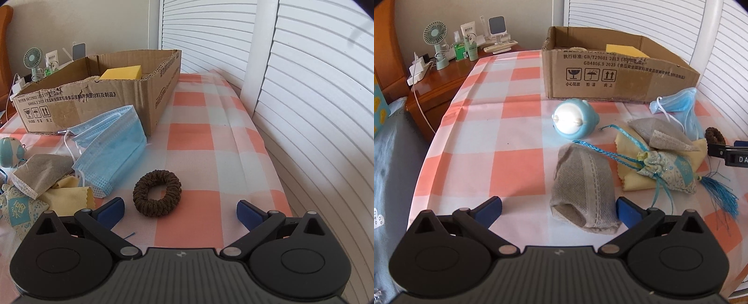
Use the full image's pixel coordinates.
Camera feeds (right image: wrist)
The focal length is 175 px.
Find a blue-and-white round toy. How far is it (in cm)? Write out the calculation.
Position in the image: (573, 119)
Endpoints: (559, 103), (589, 134)
Span in the image = √((589 - 559)² + (134 - 103)²) = 43 px
Physical span ≈ 4.5 cm
Distance from the camera = focal length × physical span / span in the image = 175 × 4.5 / 43 = 18.3 cm
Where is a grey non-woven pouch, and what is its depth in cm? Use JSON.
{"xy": [582, 192], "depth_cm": 13.1}
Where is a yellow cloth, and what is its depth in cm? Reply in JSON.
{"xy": [631, 178], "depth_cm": 15.6}
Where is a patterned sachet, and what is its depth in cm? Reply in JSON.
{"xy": [671, 170], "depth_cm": 14.2}
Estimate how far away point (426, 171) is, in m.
0.169
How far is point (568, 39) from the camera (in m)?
0.368
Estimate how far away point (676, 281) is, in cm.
3.5
